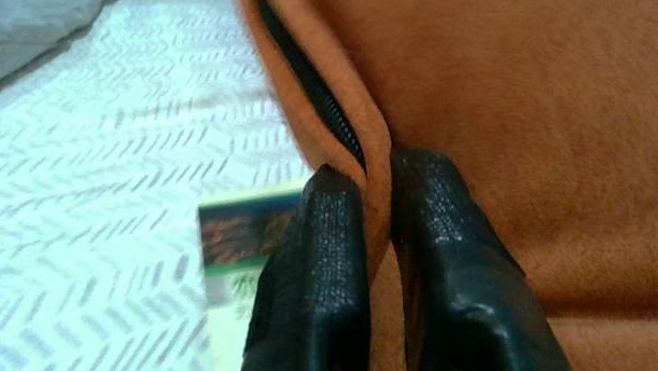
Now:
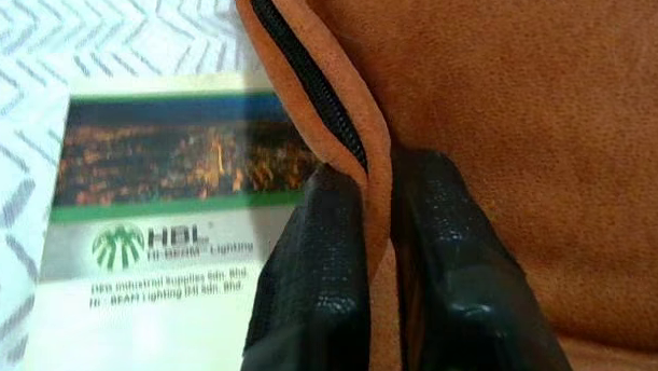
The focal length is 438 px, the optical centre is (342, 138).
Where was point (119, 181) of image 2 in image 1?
[237, 249]
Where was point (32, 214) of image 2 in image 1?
[192, 272]
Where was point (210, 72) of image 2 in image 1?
[275, 183]
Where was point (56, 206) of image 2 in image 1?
[205, 266]
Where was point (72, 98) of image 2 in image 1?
[199, 208]
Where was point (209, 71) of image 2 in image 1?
[274, 182]
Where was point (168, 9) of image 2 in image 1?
[239, 150]
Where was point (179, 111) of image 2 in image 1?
[262, 207]
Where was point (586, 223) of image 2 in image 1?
moved
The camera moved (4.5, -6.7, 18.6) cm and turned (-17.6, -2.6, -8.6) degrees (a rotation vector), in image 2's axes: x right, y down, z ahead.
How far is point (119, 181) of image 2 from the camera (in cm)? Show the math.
In image 1: (237, 249)
Lens distortion: small
Corrected for the turn = (237, 249) rotated by (17.6, 2.6, 8.6) degrees = (255, 97)
Disparity in x = 255 - 119 = 136 px
Pixels from centre = 255 - 342 = -87 px
Depth = (focal length * move right - pixels from centre * move ahead) / disparity = (438 * 4.5 - (-87) * 18.6) / 136 = (1971 - (-1618.2)) / 136 = 3589.2 / 136 = 26.4 cm
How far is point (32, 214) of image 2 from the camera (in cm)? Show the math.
In image 1: (192, 272)
Lens distortion: small
Corrected for the turn = (192, 272) rotated by (17.6, 2.6, 8.6) degrees = (211, 112)
Disparity in x = 211 - 32 = 179 px
Pixels from centre = 211 - 342 = -131 px
Depth = (focal length * move right - pixels from centre * move ahead) / disparity = (438 * 4.5 - (-131) * 18.6) / 179 = (1971 - (-2436.6)) / 179 = 4407.6 / 179 = 24.6 cm
